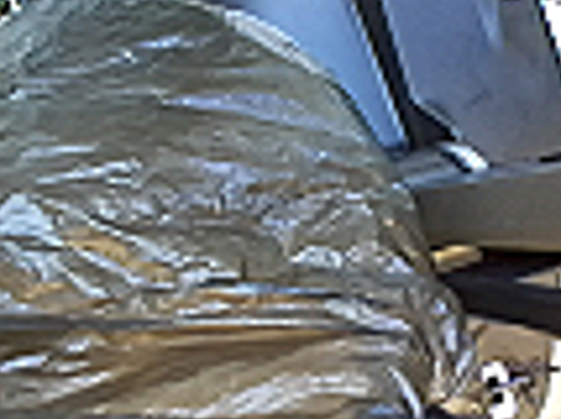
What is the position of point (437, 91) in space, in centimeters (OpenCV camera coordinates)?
(17.2, -12.9, 50.9)

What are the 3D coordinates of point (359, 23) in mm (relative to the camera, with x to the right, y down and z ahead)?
(89, -210, 529)

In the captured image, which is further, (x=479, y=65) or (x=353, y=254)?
(x=479, y=65)

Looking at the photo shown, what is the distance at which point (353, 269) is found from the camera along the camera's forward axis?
0.142m

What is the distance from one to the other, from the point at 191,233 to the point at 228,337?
0.033 meters

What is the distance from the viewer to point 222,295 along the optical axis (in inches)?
5.08

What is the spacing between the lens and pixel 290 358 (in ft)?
0.395

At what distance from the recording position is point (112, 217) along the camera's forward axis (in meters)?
0.139

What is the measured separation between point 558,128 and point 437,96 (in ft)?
0.566

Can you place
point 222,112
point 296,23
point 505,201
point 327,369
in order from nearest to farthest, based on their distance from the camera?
point 327,369, point 222,112, point 505,201, point 296,23

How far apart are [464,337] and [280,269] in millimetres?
61

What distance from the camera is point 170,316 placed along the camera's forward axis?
0.125 metres

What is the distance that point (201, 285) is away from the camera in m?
0.130

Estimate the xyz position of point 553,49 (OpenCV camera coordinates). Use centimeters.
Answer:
(33.4, -19.6, 56.1)

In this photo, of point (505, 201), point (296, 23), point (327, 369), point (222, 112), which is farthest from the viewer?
point (296, 23)

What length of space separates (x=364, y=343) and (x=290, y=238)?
1.49 inches

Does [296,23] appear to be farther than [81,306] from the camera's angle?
Yes

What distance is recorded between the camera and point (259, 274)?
0.442ft

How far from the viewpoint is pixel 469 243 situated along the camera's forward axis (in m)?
0.244

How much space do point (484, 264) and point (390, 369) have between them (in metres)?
0.145

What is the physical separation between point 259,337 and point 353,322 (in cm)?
2.6

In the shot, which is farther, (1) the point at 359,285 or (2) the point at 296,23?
(2) the point at 296,23

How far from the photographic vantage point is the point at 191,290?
0.129 m
